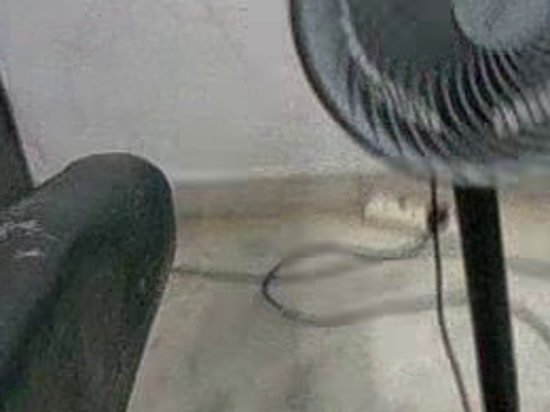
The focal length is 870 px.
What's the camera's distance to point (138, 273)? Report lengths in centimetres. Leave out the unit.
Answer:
9.1
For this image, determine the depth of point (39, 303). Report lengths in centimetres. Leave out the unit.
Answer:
6.9
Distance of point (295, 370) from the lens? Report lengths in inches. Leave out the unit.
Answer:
45.4
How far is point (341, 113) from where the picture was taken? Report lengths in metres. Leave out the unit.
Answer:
0.548
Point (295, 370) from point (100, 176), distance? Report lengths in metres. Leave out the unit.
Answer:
1.084
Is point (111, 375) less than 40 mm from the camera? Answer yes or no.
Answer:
no
